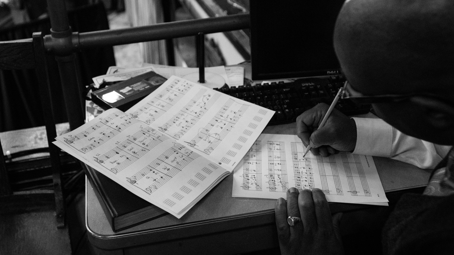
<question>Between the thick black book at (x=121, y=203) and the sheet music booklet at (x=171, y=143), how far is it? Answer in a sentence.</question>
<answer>They're about 16.8 cm apart.</answer>
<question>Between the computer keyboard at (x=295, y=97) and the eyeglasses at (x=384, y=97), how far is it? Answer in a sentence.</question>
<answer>They're about 44.0 cm apart.</answer>
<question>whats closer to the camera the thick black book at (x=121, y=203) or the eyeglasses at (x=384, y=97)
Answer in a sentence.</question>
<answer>The eyeglasses is closer to the camera.</answer>
